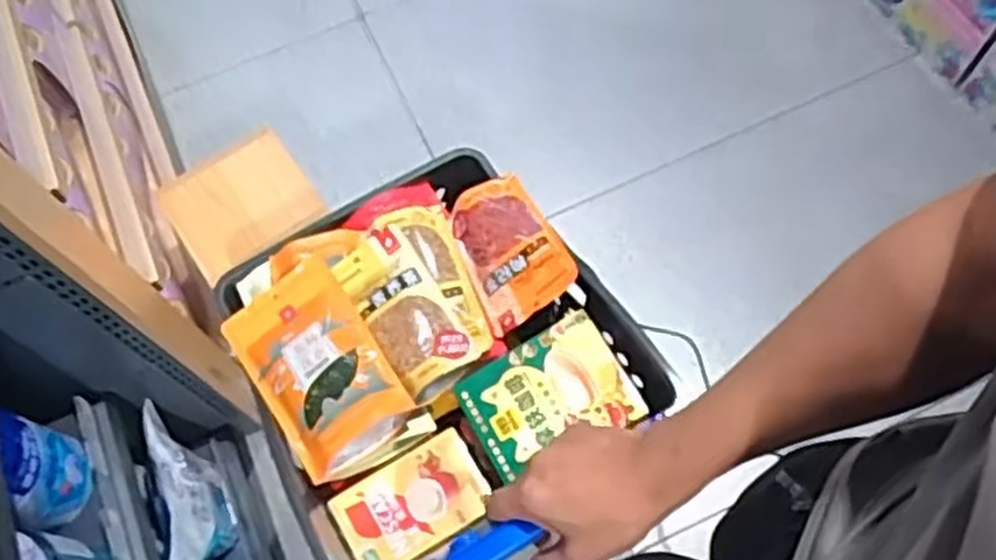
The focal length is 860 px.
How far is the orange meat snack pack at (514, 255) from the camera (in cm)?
99.4
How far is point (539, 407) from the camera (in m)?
0.886
